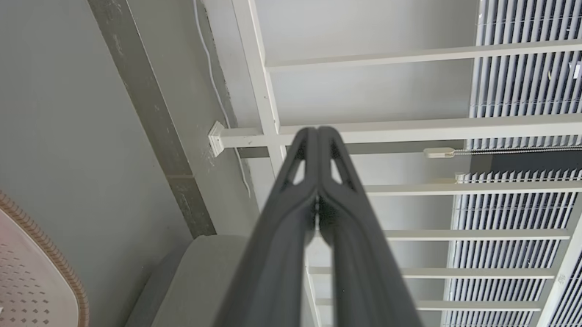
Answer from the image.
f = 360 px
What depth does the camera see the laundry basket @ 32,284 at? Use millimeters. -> 444 millimeters.
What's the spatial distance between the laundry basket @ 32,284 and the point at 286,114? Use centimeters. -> 85.9 centimeters.
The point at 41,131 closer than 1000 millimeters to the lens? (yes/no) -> Yes.
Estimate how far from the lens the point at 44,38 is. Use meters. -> 0.546 meters.
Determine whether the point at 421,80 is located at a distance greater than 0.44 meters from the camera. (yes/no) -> Yes.
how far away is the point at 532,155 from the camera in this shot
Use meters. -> 0.974 meters.
